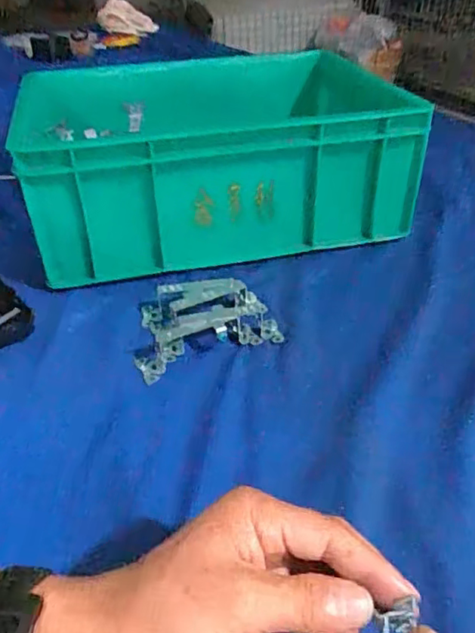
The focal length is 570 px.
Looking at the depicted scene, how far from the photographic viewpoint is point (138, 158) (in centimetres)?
51.2

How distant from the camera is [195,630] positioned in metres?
0.229

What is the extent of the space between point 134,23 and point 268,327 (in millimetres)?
1480

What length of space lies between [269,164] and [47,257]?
0.231m

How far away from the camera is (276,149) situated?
54.0cm

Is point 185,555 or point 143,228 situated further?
point 143,228

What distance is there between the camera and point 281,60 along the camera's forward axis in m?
0.766

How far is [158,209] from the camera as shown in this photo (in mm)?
561

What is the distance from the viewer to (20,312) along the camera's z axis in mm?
505

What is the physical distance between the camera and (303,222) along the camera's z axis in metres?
0.602

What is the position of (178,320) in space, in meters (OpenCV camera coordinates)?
(-0.050, 0.003, 0.484)

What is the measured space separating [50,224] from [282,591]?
406mm

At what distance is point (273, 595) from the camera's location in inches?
9.38

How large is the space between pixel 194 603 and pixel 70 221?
395 millimetres

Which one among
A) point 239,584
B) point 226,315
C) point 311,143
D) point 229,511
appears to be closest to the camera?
point 239,584

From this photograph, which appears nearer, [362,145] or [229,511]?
[229,511]

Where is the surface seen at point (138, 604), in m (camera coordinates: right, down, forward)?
(-0.041, 0.121, 0.240)

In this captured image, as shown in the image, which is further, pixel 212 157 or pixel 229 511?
pixel 212 157

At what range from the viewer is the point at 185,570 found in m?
0.243

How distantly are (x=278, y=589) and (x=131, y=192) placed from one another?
396 millimetres

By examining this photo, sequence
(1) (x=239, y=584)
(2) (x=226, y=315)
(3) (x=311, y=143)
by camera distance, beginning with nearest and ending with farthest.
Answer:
(1) (x=239, y=584) < (2) (x=226, y=315) < (3) (x=311, y=143)

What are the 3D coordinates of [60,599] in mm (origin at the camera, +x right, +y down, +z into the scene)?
(-76, 123, 249)

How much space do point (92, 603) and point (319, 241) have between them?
1.473 ft
